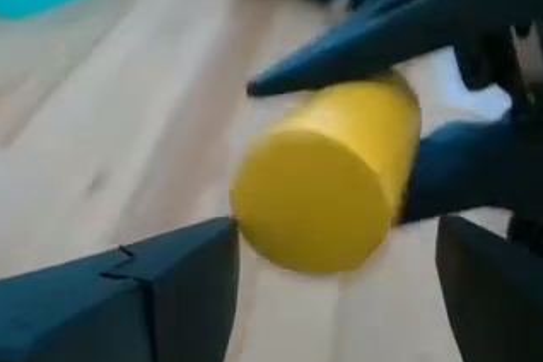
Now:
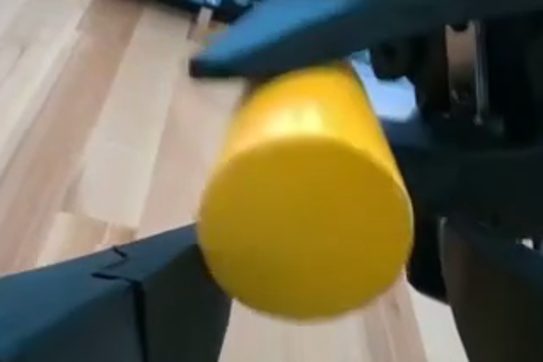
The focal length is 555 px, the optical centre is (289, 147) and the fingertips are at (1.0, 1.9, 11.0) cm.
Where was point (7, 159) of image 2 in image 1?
[167, 131]
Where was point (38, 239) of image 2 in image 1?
[194, 203]
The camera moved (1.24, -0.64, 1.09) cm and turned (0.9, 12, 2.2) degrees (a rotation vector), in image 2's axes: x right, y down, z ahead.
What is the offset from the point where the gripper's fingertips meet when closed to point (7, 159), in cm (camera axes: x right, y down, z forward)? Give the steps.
Match in image 1: (167, 131)
Lens distortion: small
Corrected for the turn = (167, 131) rotated by (-0.9, -12, -2.2) degrees = (37, 146)
Disparity in x = 37 - 7 = 30 px
Pixels from centre = 37 - 289 = -252 px
Depth = (focal length * move right - pixels from centre * move ahead) / disparity = (555 * 1.24 - (-252) * 1.09) / 30 = (688.2 - (-274.68)) / 30 = 962.88 / 30 = 32.1 cm
Right of the camera = (x - centre x) * depth / focal length = (7 - 289) * 32.1 / 555 = -16.3 cm
Down from the camera = (y - centre y) * depth / focal length = (159 - 147) * 32.1 / 555 = 0.7 cm
From the fingertips = (right, down, depth) - fingertips = (-16.3, 0.7, 32.1) - (1.0, 1.9, 11.0) = (-17.3, -1.2, 21.1) cm
Would the fingertips close on that exact spot? no
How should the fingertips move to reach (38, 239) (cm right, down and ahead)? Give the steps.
Match in image 1: (194, 203)
Lens distortion: small
Corrected for the turn = (194, 203) rotated by (-0.9, -12, -2.2) degrees = (70, 222)
Disparity in x = 70 - 38 = 32 px
Pixels from centre = 70 - 289 = -219 px
Depth = (focal length * move right - pixels from centre * move ahead) / disparity = (555 * 1.24 - (-219) * 1.09) / 32 = (688.2 - (-238.71)) / 32 = 926.91 / 32 = 29.0 cm
Right of the camera = (x - centre x) * depth / focal length = (38 - 289) * 29.0 / 555 = -13.1 cm
Down from the camera = (y - centre y) * depth / focal length = (239 - 147) * 29.0 / 555 = 4.8 cm
From the fingertips = (right, down, depth) - fingertips = (-13.1, 4.8, 29.0) - (1.0, 1.9, 11.0) = (-14.1, 2.9, 18.0) cm
Would the fingertips close on that exact spot? no
